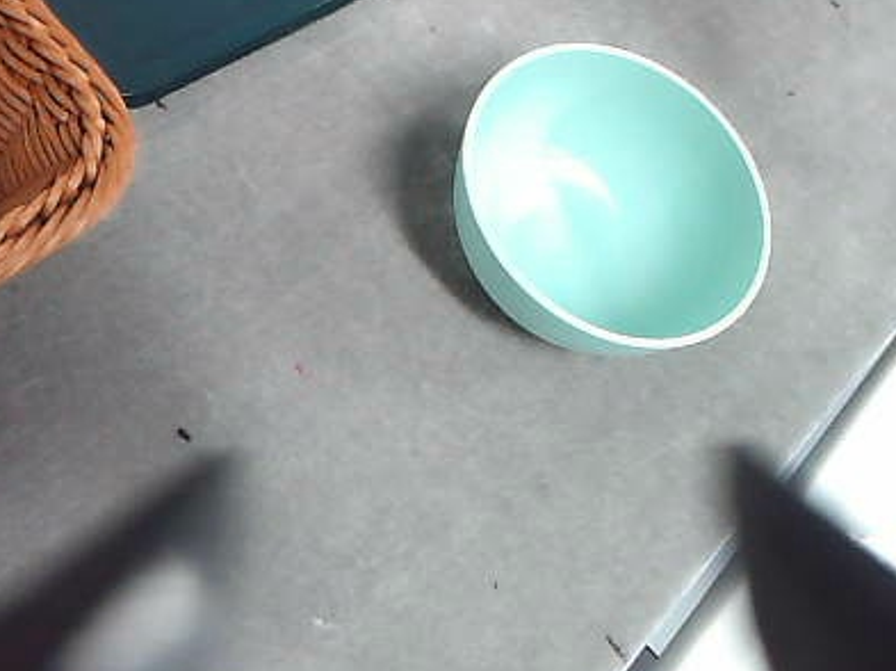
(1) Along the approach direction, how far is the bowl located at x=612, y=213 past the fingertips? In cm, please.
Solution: about 29.8 cm
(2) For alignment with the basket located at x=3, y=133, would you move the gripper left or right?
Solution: left
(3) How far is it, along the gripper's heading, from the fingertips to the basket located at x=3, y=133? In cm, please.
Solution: about 20.4 cm
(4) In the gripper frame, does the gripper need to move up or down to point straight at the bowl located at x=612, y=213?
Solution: down
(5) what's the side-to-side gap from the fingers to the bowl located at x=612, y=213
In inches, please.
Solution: 2.1 in right
